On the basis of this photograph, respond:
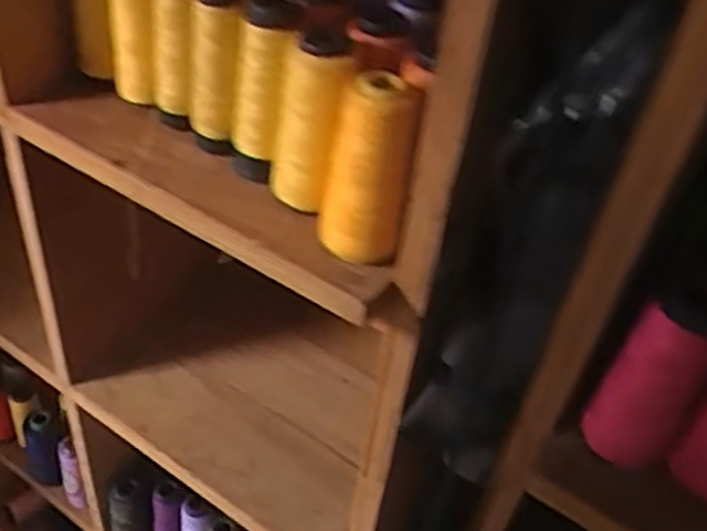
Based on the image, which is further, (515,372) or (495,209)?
(515,372)

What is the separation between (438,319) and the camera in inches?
18.39

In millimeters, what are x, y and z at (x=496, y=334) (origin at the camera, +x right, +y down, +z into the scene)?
(84, 41, 453)

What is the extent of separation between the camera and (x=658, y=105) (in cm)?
31.7

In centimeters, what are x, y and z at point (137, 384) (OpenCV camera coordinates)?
(-21.8, 12.0, 76.1)

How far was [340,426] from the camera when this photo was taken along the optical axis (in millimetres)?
761

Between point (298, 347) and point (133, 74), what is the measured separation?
38.7cm

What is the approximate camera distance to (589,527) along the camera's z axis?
0.416 m

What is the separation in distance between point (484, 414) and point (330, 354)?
0.361 m

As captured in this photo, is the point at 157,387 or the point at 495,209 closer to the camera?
the point at 495,209

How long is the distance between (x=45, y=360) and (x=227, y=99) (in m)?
0.431

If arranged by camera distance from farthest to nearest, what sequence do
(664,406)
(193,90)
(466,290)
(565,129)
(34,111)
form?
1. (34,111)
2. (193,90)
3. (466,290)
4. (664,406)
5. (565,129)

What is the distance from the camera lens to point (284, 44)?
0.428 m

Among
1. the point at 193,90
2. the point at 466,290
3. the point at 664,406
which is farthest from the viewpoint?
the point at 193,90

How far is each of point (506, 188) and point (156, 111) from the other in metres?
0.280

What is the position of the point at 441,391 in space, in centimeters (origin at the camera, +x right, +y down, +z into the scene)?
(5.7, 8.2, 49.9)

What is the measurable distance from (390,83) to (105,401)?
19.20 inches

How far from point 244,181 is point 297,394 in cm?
33.3

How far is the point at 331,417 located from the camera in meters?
0.766

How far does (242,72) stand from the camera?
1.519 feet

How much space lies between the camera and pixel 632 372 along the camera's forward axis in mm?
386

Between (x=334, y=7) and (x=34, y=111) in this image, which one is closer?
(x=334, y=7)

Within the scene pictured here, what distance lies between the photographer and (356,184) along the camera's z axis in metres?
0.424
